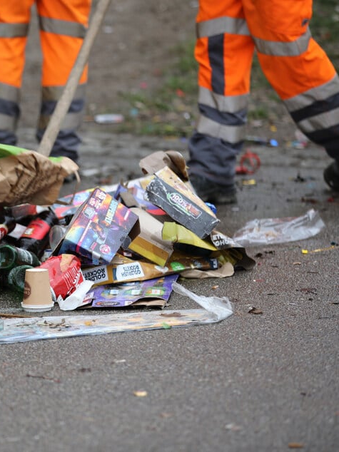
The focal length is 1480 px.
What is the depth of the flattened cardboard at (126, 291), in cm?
560.5
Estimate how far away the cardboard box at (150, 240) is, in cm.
604.3
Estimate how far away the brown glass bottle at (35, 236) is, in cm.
635.2
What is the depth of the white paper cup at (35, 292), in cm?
545.3
